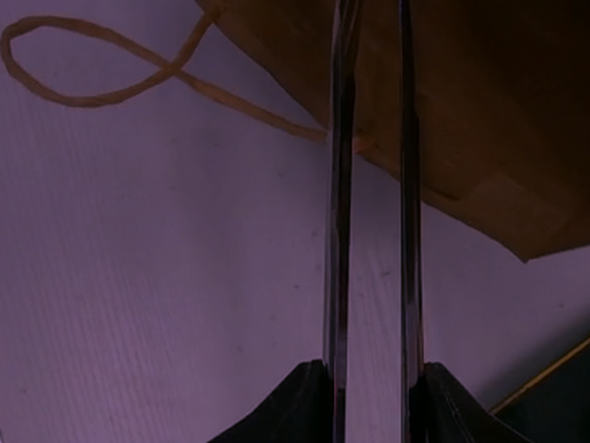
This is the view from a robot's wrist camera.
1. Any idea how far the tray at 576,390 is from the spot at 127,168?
Roughly 27.6 centimetres
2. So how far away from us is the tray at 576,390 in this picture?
Roughly 35.0 centimetres
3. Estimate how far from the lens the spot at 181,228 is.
Roughly 34.1 centimetres
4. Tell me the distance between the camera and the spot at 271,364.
Roughly 34.1 centimetres
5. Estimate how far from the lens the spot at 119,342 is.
Roughly 33.6 centimetres
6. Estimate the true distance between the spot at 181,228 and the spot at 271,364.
Roughly 8.5 centimetres
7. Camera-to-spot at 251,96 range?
Roughly 34.6 centimetres
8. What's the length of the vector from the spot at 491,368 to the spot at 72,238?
Roughly 23.4 centimetres
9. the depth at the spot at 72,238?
Roughly 33.6 centimetres
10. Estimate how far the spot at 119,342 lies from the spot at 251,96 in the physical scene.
Roughly 14.4 centimetres
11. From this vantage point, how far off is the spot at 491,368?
Roughly 35.0 centimetres
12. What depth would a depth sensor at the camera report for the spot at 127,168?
Roughly 34.0 centimetres
